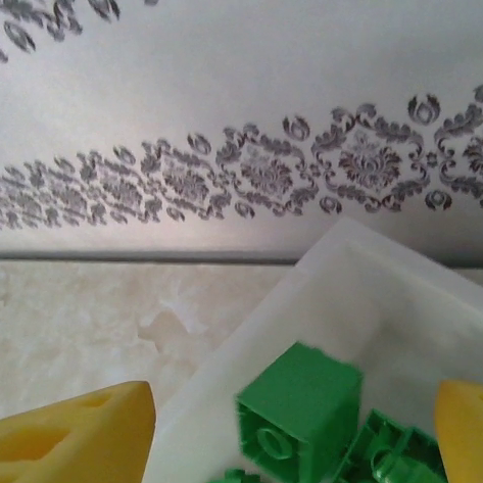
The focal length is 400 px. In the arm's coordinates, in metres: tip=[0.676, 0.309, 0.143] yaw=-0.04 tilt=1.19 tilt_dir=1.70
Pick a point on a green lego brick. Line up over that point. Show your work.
Green lego brick: pixel (390, 456)
Spot straight below the gripper: (369, 465)
Gap right in the picture ≈ 0.011 m
Gap up in the picture ≈ -0.002 m
Picture right, in the arm's axes = (cos(yaw), sin(yaw)) = (cos(-0.04), sin(-0.04)) = (0.999, -0.040)
Picture up, in the arm's axes = (-sin(yaw), cos(yaw)) = (0.040, 0.999)
Move = gap right × picture right + gap up × picture up = 0.011 × (0.999, -0.040) + (-0.002) × (0.040, 0.999) = (0.011, -0.002) m
New position = tip + move = (0.676, 0.309) + (0.011, -0.002) = (0.687, 0.307) m
Distance to move = √(0.011² + (-0.002)²) = 0.011 m
Lined up to begin with (within 0.02 m)? 0.011 < 0.02, so yes
